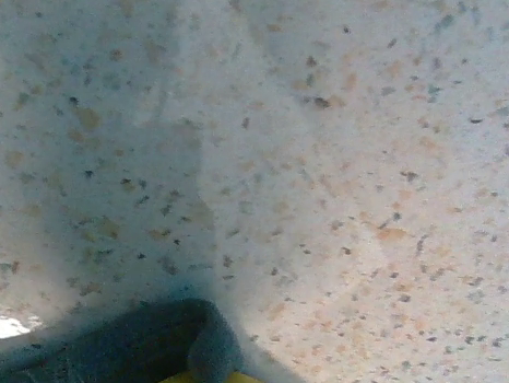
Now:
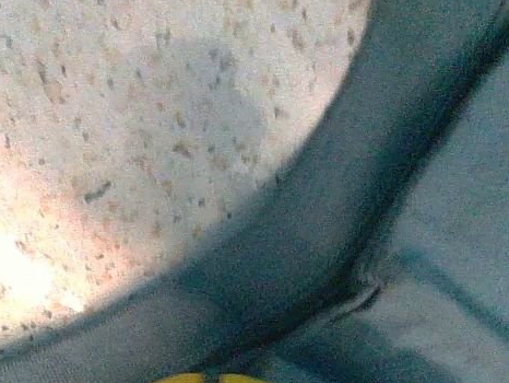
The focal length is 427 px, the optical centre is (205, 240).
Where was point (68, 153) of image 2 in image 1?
out of view
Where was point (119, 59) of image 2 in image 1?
out of view
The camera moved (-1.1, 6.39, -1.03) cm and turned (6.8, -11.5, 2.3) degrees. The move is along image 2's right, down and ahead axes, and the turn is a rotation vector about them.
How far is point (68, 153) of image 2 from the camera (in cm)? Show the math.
Match in image 1: out of view, so can't triangulate
Estimated depth ~ 10.5 cm
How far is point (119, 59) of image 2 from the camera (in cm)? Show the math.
Match in image 1: out of view, so can't triangulate
Estimated depth ~ 9.9 cm
